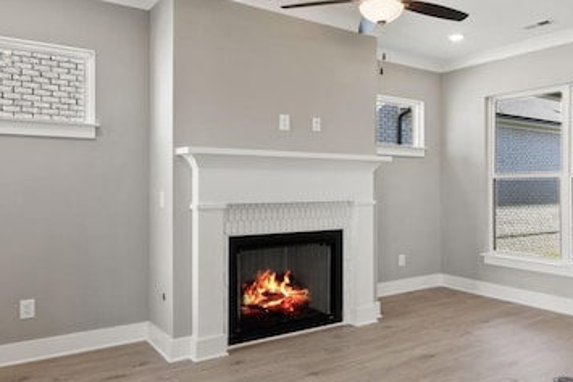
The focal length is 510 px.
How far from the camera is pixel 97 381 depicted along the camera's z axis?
334cm

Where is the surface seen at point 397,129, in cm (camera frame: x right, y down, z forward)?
(128, -70, 572)

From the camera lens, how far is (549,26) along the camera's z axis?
4.41 m

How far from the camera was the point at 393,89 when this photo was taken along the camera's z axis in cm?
552

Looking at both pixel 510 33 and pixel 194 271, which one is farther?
pixel 510 33

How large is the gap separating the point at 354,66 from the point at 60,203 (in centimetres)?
254

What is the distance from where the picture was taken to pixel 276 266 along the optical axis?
4.35m

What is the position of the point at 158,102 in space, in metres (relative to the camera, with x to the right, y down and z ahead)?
(-0.92, -0.66, 3.93)

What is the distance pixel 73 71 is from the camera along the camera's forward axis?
3.88 meters

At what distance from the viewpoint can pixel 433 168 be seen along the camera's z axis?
19.2 feet

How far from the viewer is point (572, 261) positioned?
4571mm

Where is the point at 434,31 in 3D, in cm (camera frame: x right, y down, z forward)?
(140, -150, 468)

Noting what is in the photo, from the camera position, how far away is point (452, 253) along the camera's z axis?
577cm

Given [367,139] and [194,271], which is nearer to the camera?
[194,271]

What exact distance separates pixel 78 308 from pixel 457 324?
2995 millimetres

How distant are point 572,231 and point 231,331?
3.27 metres

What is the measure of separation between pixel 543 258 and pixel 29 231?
14.6 feet

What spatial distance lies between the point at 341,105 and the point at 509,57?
2078mm

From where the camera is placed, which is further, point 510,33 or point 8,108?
point 510,33

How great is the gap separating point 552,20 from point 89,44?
3775 mm

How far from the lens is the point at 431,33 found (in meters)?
4.74
